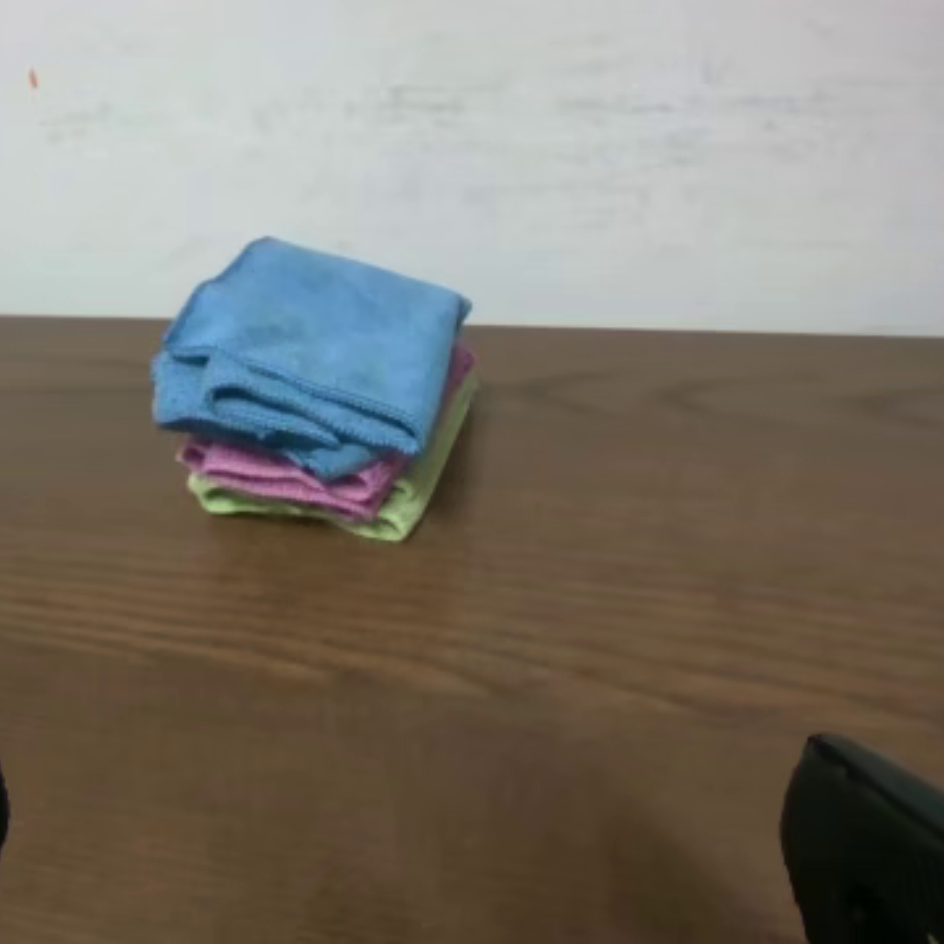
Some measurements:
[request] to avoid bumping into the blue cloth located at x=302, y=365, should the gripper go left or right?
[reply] Right.
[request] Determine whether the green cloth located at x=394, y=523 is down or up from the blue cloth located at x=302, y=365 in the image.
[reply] Down.
